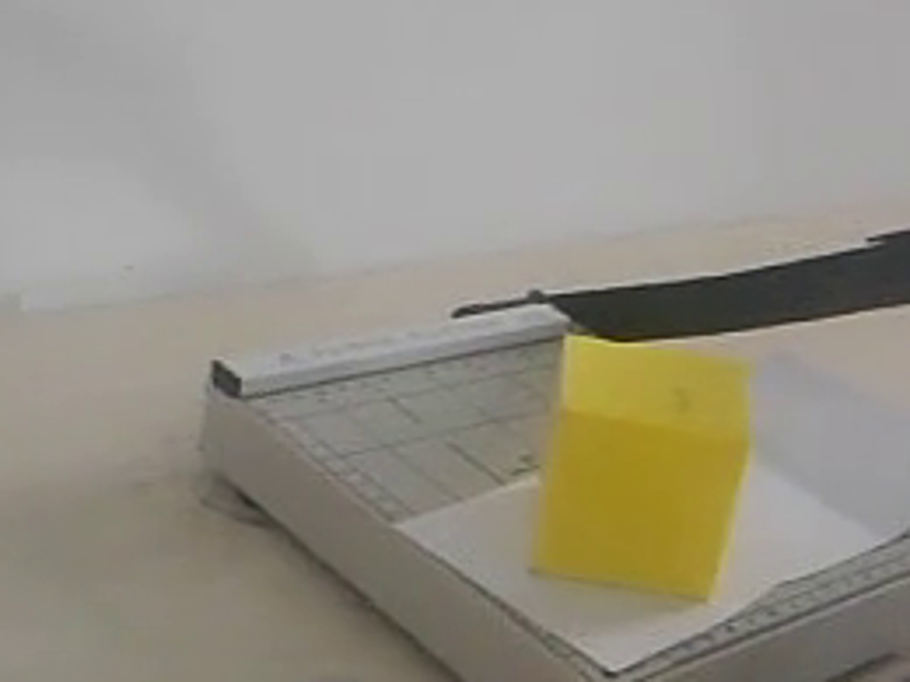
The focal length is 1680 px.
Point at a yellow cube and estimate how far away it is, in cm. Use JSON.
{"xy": [645, 452], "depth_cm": 52.3}
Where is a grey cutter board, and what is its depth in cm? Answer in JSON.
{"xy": [358, 435], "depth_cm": 60.2}
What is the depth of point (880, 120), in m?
1.057
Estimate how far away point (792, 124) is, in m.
1.004
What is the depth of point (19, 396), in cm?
65.7
